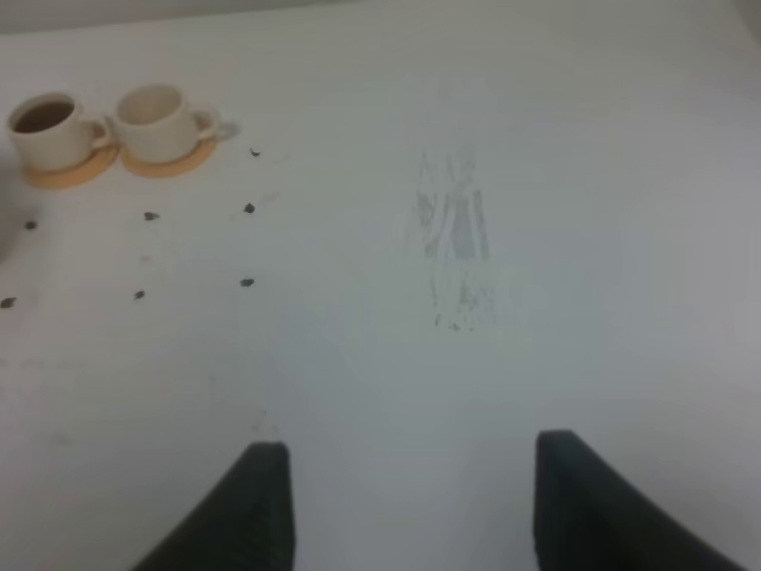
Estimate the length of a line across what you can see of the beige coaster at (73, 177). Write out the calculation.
Actual size ≈ 6.5 cm
Edges: (30, 183), (115, 160)
Apparent size = sqrt((115 - 30)^2 + (183 - 160)^2) = 88 px
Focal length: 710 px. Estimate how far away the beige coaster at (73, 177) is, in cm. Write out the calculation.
Depth = focal length * actual size / apparent size = 710 * 6.5 / 88 = 52.4 cm
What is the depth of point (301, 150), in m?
0.56
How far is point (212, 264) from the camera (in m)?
0.49
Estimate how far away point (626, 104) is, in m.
0.56
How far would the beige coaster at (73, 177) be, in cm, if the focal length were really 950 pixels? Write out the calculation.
Depth = focal length * actual size / apparent size = 950 * 6.5 / 88 = 70.2 cm
